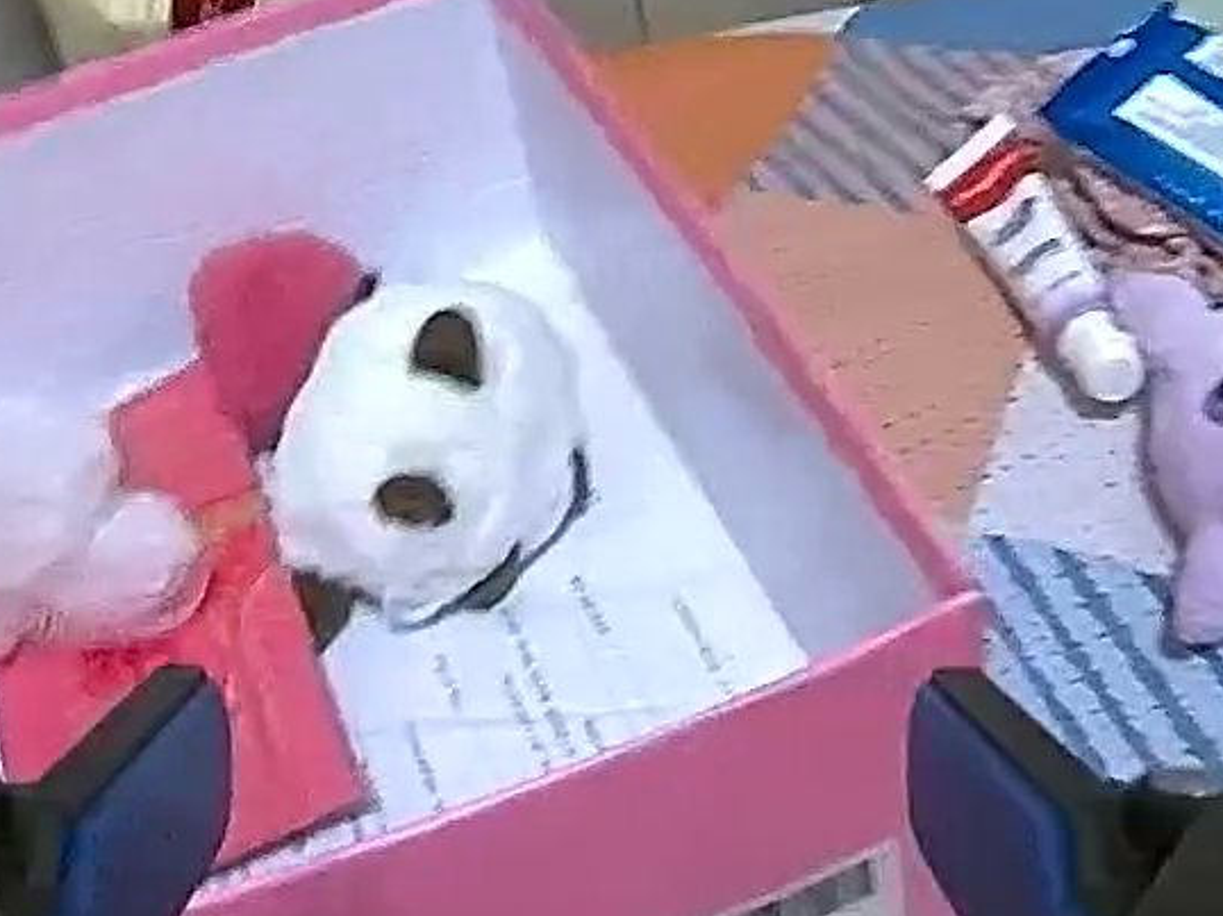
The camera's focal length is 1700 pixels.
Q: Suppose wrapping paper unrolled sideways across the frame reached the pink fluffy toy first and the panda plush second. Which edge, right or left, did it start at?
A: left
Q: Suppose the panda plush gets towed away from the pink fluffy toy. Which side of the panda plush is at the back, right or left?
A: left
